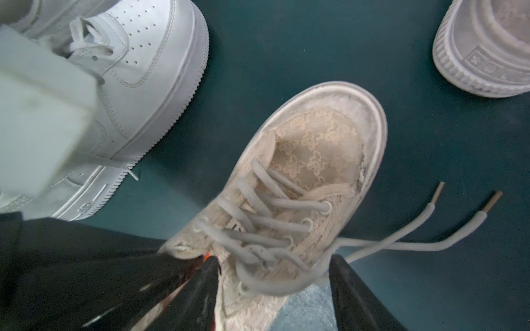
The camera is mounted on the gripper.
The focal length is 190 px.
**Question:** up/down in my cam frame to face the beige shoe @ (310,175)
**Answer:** up

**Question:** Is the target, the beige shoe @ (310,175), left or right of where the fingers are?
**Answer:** right

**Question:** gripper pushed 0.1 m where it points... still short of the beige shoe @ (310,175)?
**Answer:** no

